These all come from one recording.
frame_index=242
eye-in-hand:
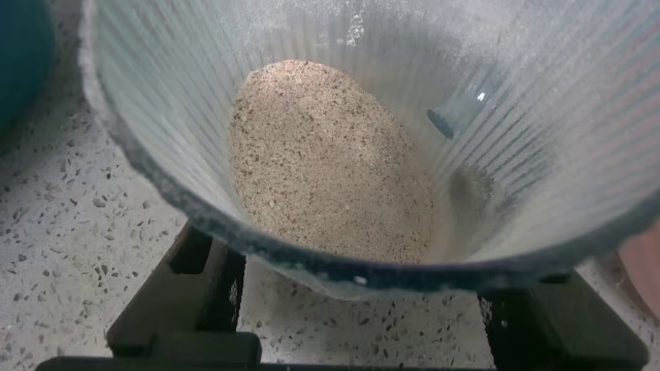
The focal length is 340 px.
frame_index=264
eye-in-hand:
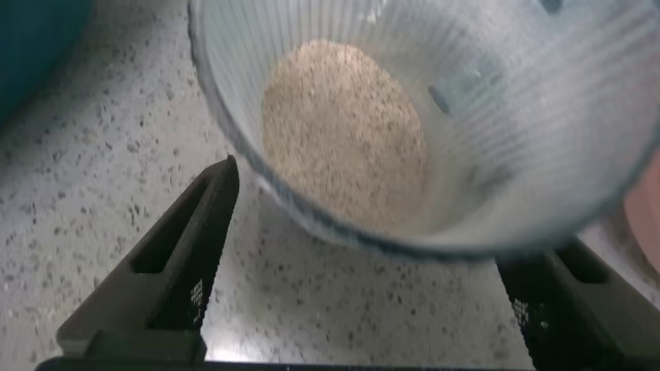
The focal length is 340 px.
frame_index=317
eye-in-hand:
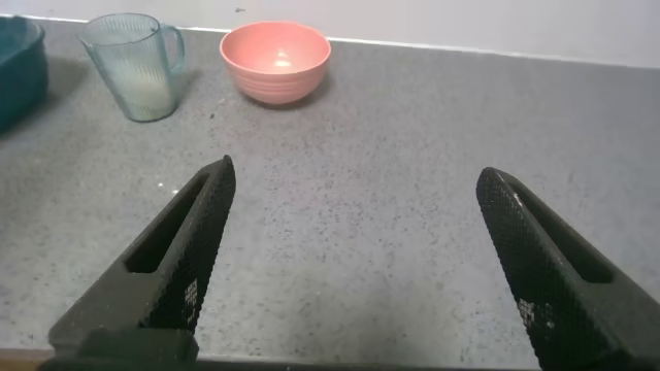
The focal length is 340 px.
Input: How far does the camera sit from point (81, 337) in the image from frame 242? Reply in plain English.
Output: That's 13.4cm.
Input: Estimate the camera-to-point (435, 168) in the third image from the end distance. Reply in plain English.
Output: The depth is 15.4cm.
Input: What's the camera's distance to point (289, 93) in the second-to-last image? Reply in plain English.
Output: 16.0cm from the camera.
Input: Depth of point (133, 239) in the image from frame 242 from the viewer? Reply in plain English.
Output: 14.6cm from the camera.
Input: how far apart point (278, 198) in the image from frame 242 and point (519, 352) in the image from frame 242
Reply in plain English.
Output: That's roughly 9.8cm.
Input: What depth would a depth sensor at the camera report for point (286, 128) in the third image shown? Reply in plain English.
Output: 44.7cm from the camera.
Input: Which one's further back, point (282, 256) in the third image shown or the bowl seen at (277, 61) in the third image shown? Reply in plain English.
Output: I think the bowl seen at (277, 61) in the third image shown.
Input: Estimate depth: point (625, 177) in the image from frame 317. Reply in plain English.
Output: 42.6cm from the camera.
